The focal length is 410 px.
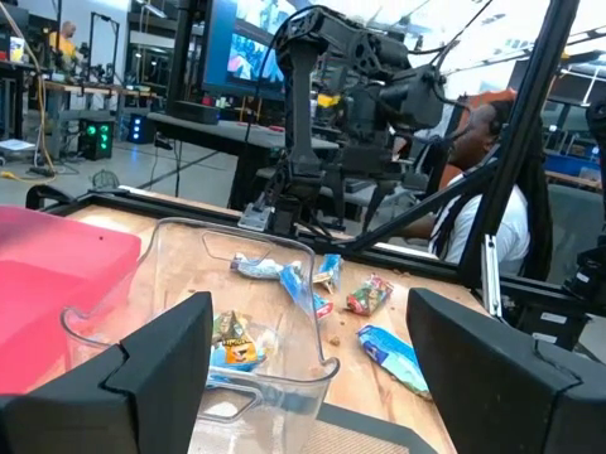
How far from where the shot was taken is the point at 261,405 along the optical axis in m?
0.271

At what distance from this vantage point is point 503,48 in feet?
15.351

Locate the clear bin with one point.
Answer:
[230,314]

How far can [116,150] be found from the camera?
4.763 metres

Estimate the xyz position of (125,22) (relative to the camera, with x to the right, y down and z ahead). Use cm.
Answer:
(-210.2, -243.0, 467.7)

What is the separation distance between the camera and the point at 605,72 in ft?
14.785

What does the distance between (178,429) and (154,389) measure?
17 mm

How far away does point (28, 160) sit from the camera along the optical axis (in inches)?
140.11

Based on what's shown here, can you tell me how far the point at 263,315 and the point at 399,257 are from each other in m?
0.390

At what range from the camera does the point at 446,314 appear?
0.090 m

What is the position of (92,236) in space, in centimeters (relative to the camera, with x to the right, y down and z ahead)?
(-24.6, 1.1, 45.8)

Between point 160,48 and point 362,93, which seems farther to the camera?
point 160,48

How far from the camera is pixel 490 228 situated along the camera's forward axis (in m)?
0.764

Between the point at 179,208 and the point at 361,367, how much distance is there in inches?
20.22

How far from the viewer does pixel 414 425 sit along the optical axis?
0.370 m

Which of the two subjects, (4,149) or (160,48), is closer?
(4,149)

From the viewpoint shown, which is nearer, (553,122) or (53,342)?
(53,342)

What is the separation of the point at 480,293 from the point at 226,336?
1.771ft
